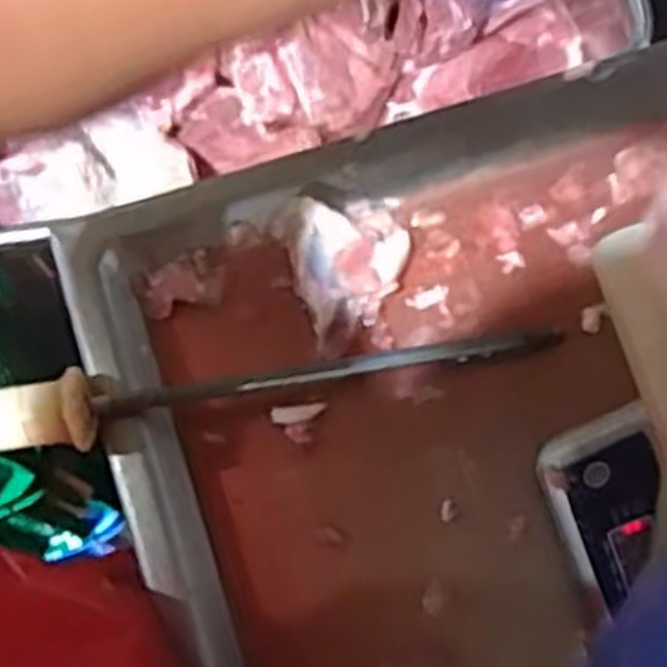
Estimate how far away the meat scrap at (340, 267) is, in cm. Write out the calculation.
Endpoints: (326, 201), (326, 358)
Physical span ≈ 10.2 cm
Apparent span = 358 − 201 = 157 px
Focal length ≈ 990 px
Distance = focal length × physical span / apparent span = 990 × 10.2 / 157 = 64.3 cm
